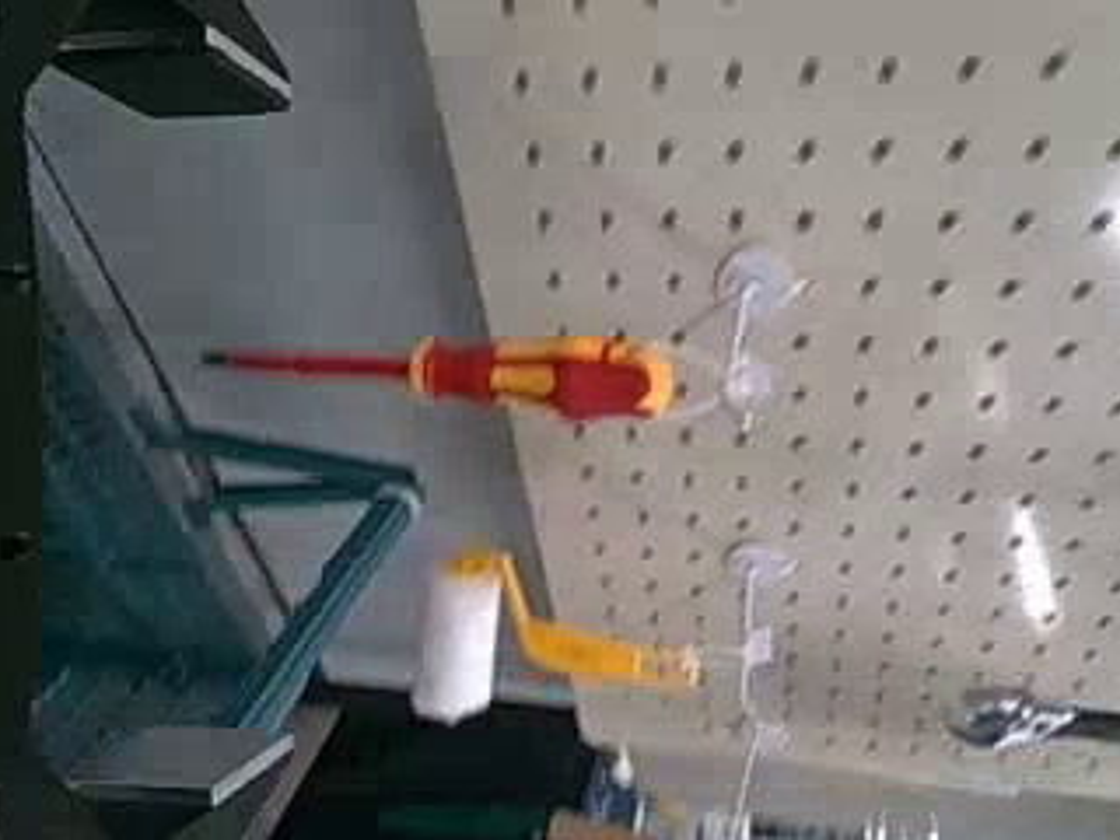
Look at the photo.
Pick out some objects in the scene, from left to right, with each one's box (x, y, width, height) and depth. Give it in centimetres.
1. teal metal frame: [133, 413, 291, 322]; 22.8 cm
2. yellow paint roller: [413, 550, 287, 174]; 40.7 cm
3. clear plastic hook: [658, 245, 150, 185]; 33.5 cm

